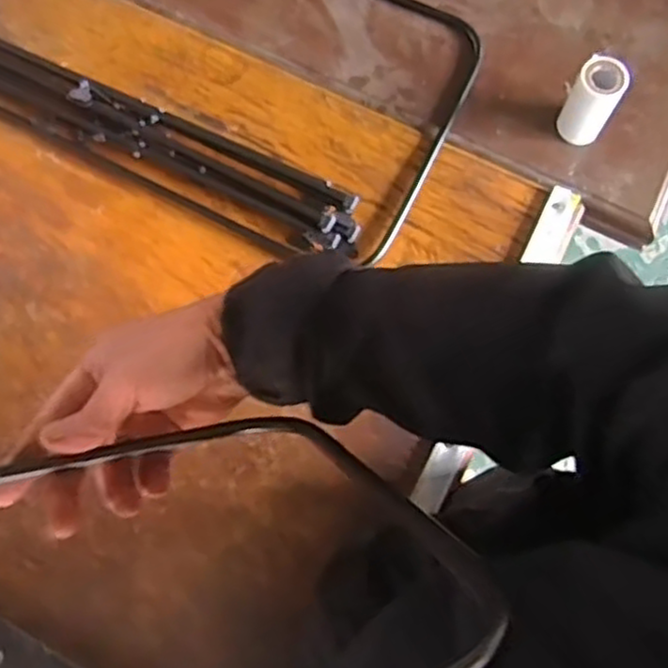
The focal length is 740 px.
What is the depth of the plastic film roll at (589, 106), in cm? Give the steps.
Edge pixels: (617, 58), (565, 142)
Actual size ≈ 10.0 cm
Size in the image = √((617 - 565)² + (142 - 58)²) = 99 px
Distance from the camera = focal length · actual size / size in the image = 740 · 10.0 / 99 = 74.7 cm
